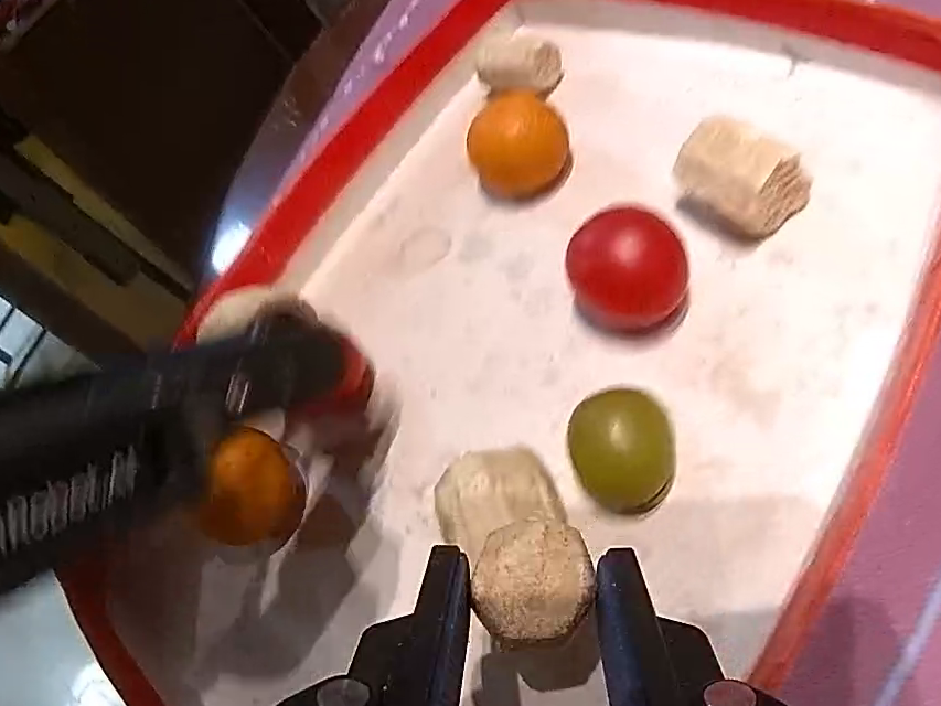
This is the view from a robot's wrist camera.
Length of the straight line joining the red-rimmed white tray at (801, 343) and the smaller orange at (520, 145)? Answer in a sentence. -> That's roughly 10.4 centimeters.
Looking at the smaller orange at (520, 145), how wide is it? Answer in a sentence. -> I'd say 3.2 centimeters.
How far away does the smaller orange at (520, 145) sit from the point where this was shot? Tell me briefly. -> 20.2 centimeters.
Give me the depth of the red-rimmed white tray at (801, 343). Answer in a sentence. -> It's 16.6 centimeters away.
